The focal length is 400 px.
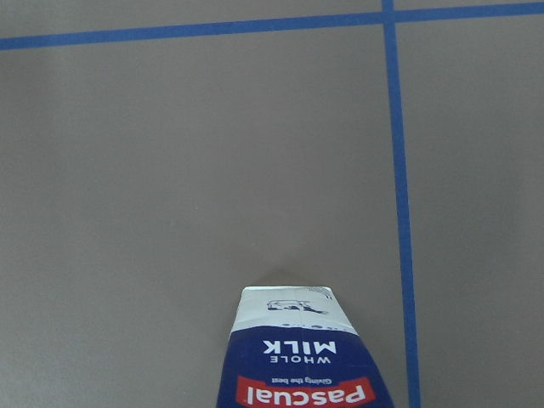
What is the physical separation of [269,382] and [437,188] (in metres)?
0.228

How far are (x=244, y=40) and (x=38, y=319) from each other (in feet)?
0.956

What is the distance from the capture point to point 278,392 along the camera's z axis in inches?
6.86

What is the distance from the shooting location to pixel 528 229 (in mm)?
334

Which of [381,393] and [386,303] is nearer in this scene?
[381,393]

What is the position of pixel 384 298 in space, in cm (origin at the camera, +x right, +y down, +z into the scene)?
(9.5, 7.8, 33.4)

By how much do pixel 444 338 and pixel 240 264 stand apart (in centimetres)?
18.5

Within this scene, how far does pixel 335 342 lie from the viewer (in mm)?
209

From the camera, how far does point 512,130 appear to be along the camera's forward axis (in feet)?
1.090

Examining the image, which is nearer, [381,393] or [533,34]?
[381,393]

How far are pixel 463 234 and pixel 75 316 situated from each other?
335mm

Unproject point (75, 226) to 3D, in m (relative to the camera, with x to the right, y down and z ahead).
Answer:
(-0.165, 0.017, 0.332)

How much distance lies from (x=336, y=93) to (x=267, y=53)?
0.066 m

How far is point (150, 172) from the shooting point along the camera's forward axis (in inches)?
13.03

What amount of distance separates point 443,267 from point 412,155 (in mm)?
98

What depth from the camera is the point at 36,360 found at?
1.094 feet

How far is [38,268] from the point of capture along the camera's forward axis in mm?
332

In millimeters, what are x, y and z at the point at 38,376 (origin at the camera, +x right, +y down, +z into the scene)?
(-198, 145, 334)

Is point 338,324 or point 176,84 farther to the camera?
point 176,84

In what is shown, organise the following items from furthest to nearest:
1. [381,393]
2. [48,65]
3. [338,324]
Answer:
[48,65] → [338,324] → [381,393]

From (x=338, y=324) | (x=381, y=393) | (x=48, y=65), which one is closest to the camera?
(x=381, y=393)

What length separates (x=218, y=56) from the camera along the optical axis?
0.329 metres

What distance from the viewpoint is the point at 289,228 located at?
33.3 centimetres
